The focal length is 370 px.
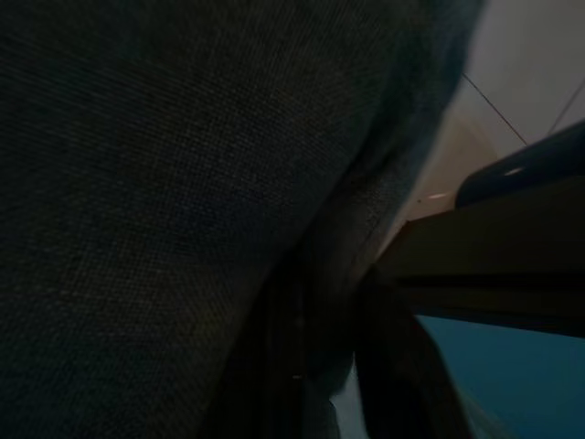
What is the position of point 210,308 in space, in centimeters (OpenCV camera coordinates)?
(-1.5, 1.7, 6.8)

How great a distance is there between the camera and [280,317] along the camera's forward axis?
2.67 inches

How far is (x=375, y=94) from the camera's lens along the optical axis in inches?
2.70

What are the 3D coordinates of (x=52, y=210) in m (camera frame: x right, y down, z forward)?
(-0.037, -0.001, 0.057)

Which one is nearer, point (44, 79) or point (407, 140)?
point (44, 79)

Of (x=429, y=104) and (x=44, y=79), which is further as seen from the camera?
(x=429, y=104)

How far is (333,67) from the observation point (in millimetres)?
63

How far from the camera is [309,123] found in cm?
6.4

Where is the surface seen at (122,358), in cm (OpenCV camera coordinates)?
(-2.8, 2.4, 6.1)

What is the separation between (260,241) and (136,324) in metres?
0.03

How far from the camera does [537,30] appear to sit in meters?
0.89

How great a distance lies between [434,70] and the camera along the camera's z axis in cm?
7.6

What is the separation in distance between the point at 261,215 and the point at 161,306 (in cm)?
2.4

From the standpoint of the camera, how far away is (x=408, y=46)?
68mm

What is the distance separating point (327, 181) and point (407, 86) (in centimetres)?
2.4

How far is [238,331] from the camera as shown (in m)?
0.07

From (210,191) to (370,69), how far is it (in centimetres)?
3.5

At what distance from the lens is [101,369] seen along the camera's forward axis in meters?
0.06
